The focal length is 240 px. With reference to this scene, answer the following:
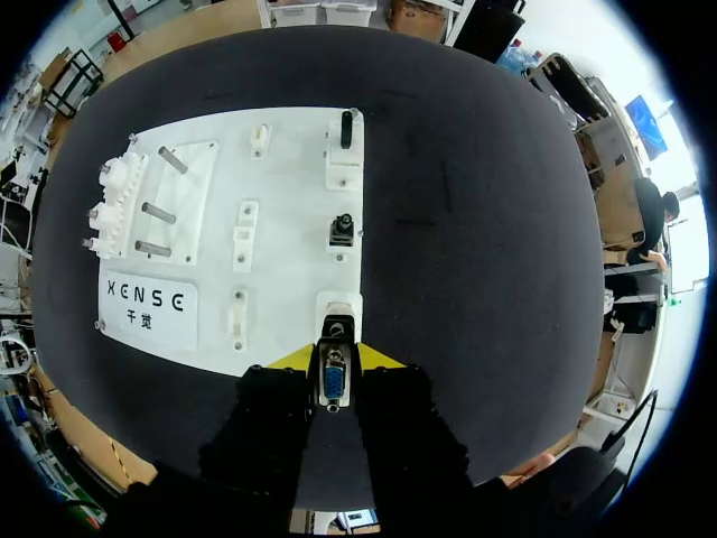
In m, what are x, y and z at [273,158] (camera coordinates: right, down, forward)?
(-0.063, -0.092, 0.190)

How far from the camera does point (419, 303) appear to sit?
0.195 metres

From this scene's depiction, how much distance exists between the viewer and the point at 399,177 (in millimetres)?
206

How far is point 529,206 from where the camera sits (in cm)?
21.8

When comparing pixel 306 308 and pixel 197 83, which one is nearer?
pixel 306 308

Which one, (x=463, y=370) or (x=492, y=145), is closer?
(x=463, y=370)

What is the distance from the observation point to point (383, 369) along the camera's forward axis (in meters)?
0.083

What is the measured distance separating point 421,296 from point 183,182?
0.242 m

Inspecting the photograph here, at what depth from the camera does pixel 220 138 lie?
0.188m

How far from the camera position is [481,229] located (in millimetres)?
208

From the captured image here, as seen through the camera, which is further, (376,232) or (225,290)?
(376,232)

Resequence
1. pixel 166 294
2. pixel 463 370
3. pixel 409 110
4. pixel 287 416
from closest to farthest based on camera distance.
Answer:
pixel 287 416 → pixel 166 294 → pixel 463 370 → pixel 409 110

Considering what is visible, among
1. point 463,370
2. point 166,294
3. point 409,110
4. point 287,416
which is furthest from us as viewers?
point 409,110

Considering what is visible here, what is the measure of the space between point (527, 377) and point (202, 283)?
1.181 ft

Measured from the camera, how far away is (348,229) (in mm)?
161

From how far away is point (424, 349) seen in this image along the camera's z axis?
19.1cm

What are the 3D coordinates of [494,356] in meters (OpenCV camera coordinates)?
(0.154, 0.098, 0.196)

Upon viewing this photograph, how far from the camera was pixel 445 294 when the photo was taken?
198 mm

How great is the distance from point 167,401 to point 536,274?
429 mm

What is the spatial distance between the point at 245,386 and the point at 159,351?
17.0 cm

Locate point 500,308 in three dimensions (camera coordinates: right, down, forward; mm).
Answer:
(158, 48, 201)

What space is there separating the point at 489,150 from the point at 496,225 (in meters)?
0.095

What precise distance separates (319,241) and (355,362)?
0.109 meters
